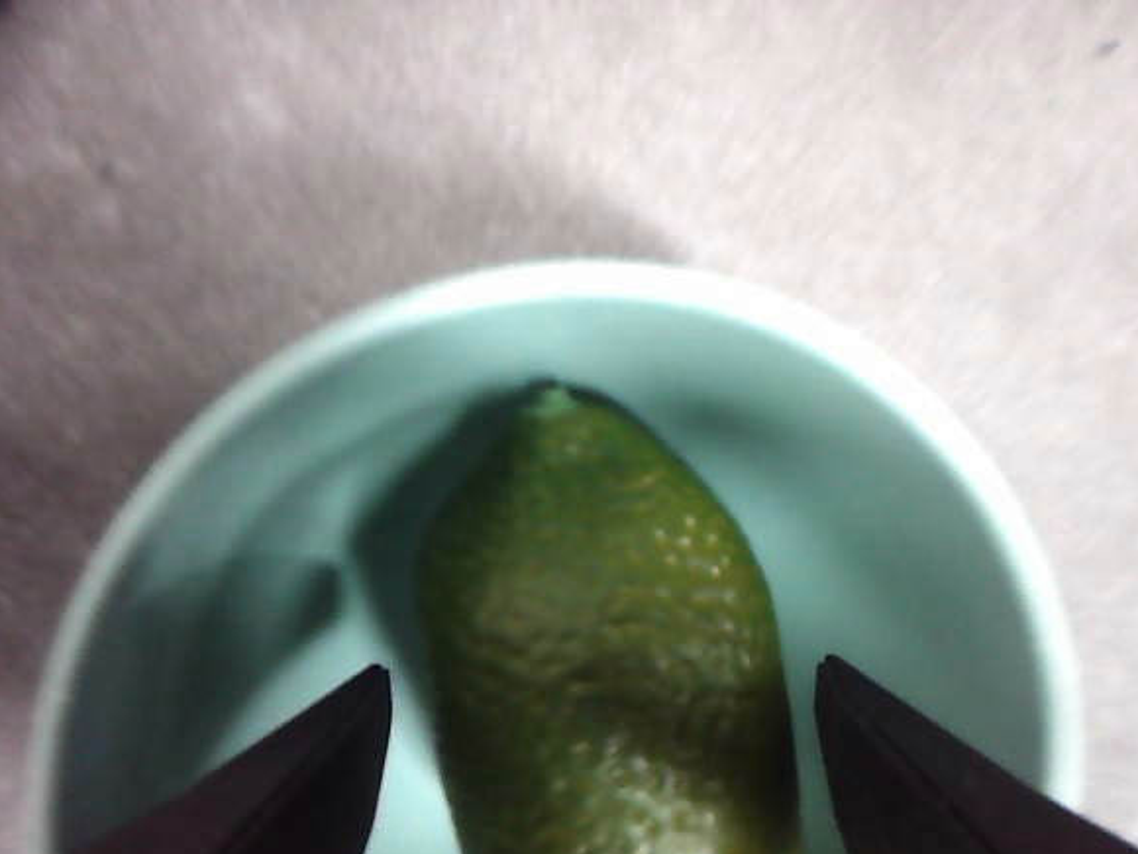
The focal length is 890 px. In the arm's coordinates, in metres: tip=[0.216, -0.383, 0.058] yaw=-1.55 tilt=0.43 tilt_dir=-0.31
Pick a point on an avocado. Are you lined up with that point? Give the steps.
Avocado: at (615, 666)
Going straight down, the gripper lands at: (614, 686)
Gap right in the picture ≈ -0.002 m
Gap up in the picture ≈ 0.006 m
Picture right, in the arm's axes = (cos(yaw), sin(yaw)) = (cos(-1.55), sin(-1.55)) = (0.021, -1.000)
Picture up, in the arm's axes = (-sin(yaw), cos(yaw)) = (1.000, 0.021)
Move = gap right × picture right + gap up × picture up = -0.002 × (0.021, -1.000) + 0.006 × (1.000, 0.021) = (0.006, 0.002) m
New position = tip + move = (0.216, -0.383) + (0.006, 0.002) = (0.222, -0.381) m
Length of the move = √(0.006² + 0.002²) = 0.006 m
Lined up (within 0.02 m)? 0.006 < 0.02, so yes
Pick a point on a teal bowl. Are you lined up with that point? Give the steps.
Teal bowl: at (203, 444)
Going straight down, the gripper lands at: (614, 686)
Gap right in the picture ≈ -0.048 m
Gap up in the picture ≈ 0.032 m
Picture right, in the arm's axes = (cos(yaw), sin(yaw)) = (cos(-1.55), sin(-1.55)) = (0.021, -1.000)
Picture up, in the arm's axes = (-sin(yaw), cos(yaw)) = (1.000, 0.021)
Move = gap right × picture right + gap up × picture up = -0.048 × (0.021, -1.000) + 0.032 × (1.000, 0.021) = (0.031, 0.049) m
New position = tip + move = (0.216, -0.383) + (0.031, 0.049) = (0.247, -0.334) m
Length of the move = √(0.031² + 0.049²) = 0.058 m
Lined up (within 0.02 m)? 0.058 ≥ 0.02, so no
